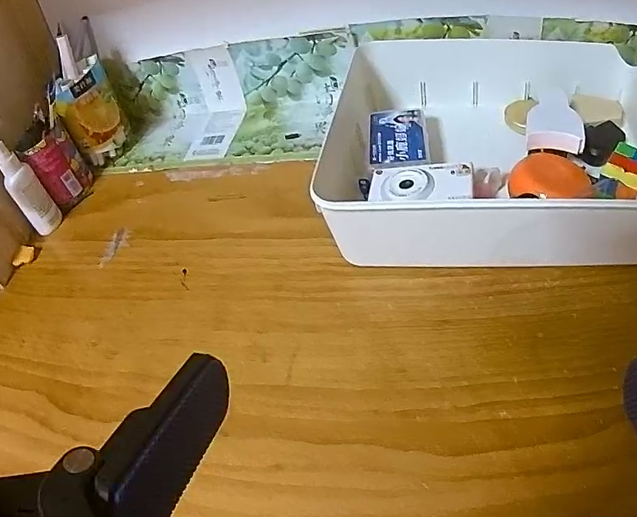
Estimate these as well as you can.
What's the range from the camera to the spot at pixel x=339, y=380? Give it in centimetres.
34.4 cm
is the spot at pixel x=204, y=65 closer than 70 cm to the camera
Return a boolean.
True
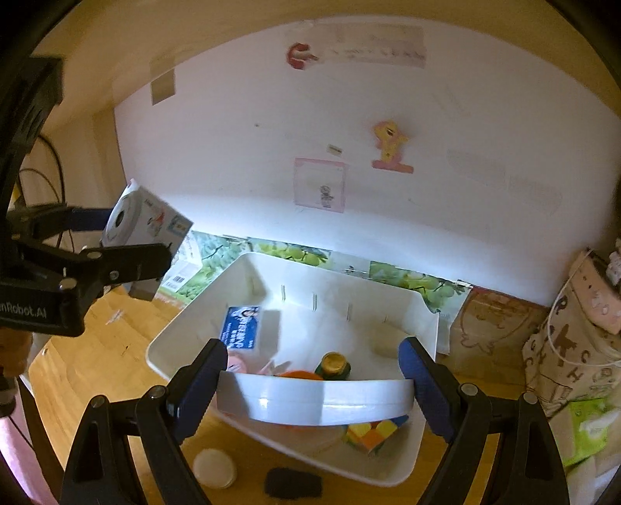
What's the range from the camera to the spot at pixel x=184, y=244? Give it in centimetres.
49.9 cm
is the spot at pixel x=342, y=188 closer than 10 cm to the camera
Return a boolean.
False
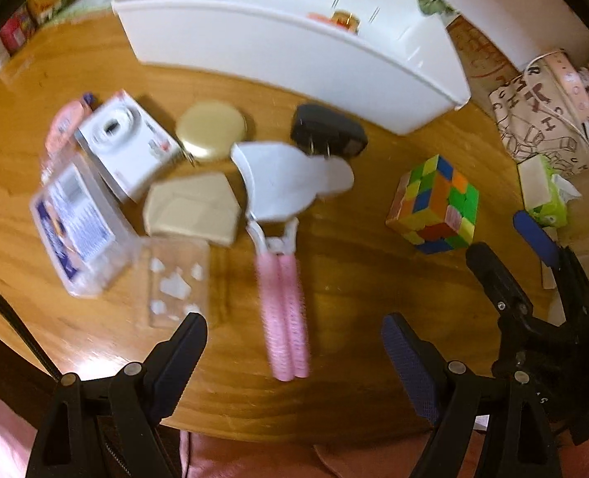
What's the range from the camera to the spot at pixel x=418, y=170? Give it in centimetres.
18.6 cm
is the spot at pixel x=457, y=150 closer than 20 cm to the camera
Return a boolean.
False
